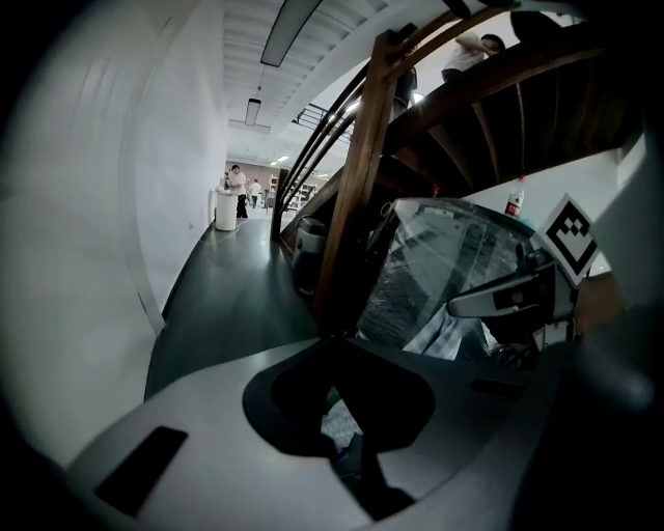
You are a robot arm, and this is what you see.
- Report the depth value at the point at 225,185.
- Its depth is about 355.8 centimetres.
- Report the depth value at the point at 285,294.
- Its depth is about 146.8 centimetres.
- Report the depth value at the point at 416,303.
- Its depth is about 56.0 centimetres.
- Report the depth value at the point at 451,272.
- Its depth is about 45.2 centimetres.
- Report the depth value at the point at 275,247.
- Its depth is about 249.6 centimetres.
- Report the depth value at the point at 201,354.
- Its depth is about 69.8 centimetres.
